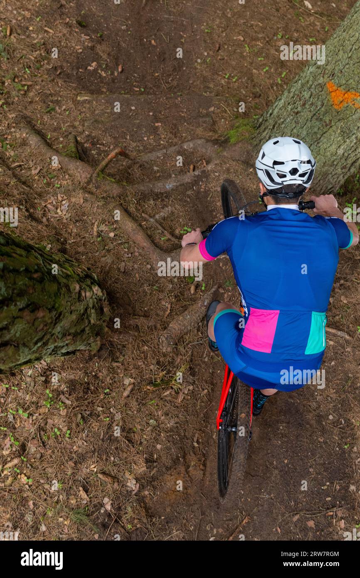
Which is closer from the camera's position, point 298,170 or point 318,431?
point 298,170

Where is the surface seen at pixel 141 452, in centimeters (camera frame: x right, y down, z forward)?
(-38, 164, 346)

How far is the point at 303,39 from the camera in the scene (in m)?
6.35

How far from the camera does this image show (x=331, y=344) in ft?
13.6

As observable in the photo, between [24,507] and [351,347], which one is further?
[351,347]

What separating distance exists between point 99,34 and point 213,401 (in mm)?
5851

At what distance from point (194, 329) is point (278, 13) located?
21.0ft

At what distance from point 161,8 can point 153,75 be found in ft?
4.70

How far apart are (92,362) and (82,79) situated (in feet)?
13.9

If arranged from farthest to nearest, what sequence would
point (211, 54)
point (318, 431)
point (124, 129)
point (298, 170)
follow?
1. point (211, 54)
2. point (124, 129)
3. point (318, 431)
4. point (298, 170)

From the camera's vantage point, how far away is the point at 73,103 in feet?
15.9

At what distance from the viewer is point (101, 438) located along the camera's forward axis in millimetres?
3436

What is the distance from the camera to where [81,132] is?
470 centimetres

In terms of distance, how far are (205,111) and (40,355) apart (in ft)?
14.1

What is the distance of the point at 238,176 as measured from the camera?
467cm

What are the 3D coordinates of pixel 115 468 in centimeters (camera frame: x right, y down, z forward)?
(-63, 176, 338)

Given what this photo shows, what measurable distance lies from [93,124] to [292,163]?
3250 mm

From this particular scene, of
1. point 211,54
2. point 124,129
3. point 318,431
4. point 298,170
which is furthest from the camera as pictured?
point 211,54

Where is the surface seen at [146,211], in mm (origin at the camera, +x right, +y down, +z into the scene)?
(-427, -976, 4344)

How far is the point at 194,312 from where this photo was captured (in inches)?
157

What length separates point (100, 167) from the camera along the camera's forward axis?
4379mm

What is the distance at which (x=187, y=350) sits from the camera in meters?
3.88
